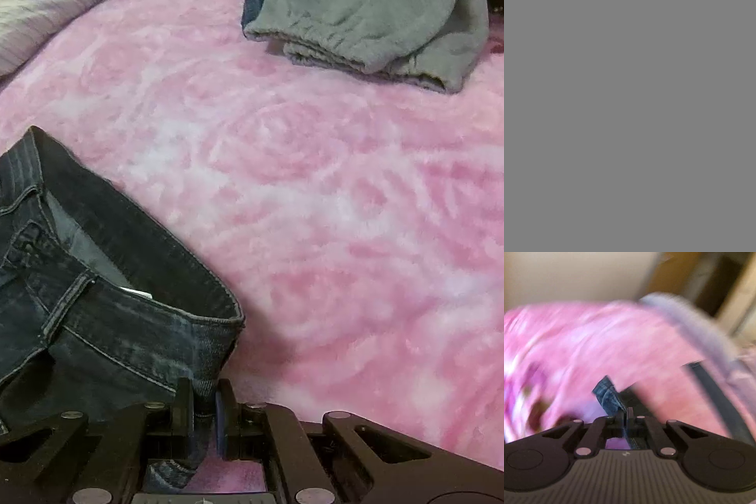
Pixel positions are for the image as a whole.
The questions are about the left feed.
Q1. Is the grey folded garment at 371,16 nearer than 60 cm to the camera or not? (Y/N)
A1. Y.

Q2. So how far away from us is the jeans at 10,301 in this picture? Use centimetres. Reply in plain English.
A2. Seen from the camera, the jeans at 10,301 lies at a depth of 24.8 cm.

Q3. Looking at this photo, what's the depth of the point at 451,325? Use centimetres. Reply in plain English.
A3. From the lens, the point at 451,325 is about 16.2 cm away.

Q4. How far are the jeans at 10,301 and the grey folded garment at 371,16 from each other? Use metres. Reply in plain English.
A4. The actual distance between the jeans at 10,301 and the grey folded garment at 371,16 is close to 0.366 m.

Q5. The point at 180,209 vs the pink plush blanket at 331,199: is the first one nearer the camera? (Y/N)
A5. N.

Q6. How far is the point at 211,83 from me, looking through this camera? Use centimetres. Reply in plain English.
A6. In camera coordinates, the point at 211,83 has a depth of 32.0 cm.

